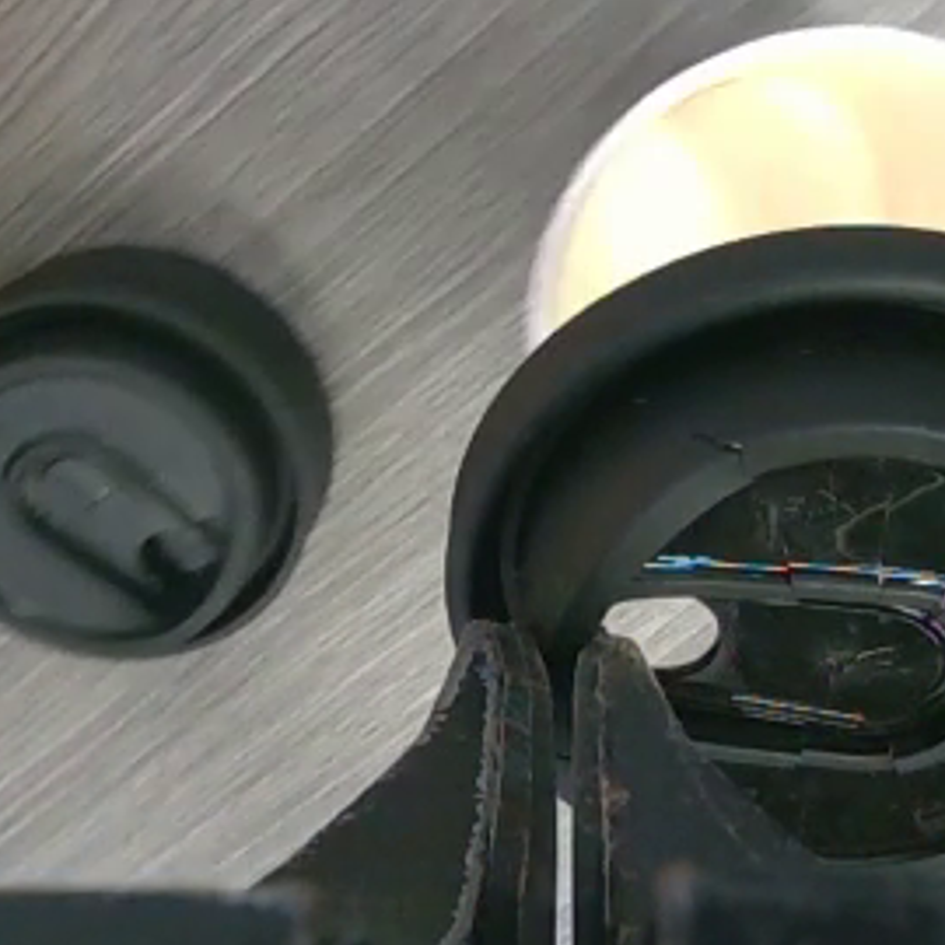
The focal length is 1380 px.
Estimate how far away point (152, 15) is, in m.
0.29
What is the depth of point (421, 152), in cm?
30.3
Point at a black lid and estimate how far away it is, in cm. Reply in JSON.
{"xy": [113, 442], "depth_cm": 28.1}
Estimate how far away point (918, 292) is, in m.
0.13
